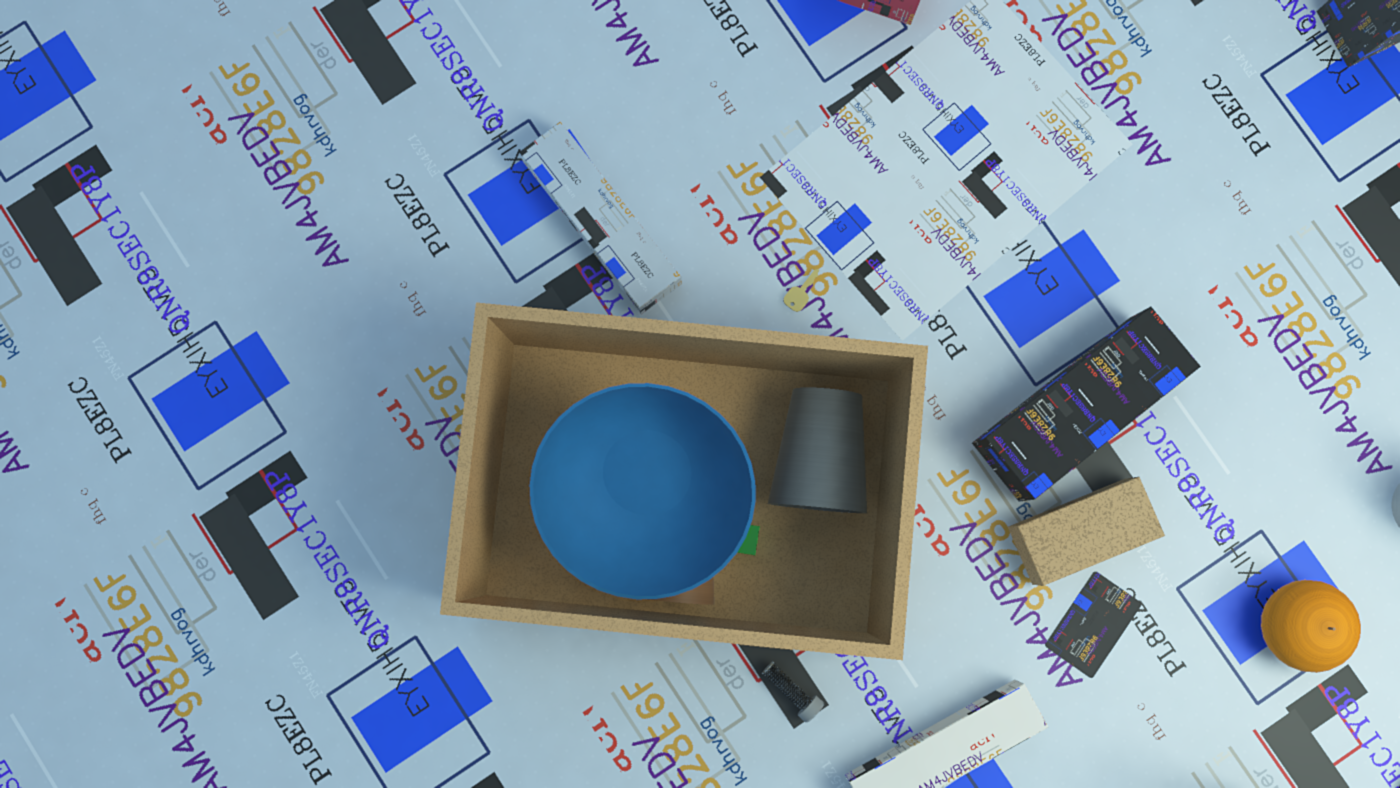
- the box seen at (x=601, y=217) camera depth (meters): 1.33
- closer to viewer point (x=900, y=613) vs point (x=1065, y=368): point (x=900, y=613)
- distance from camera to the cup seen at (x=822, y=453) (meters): 1.25
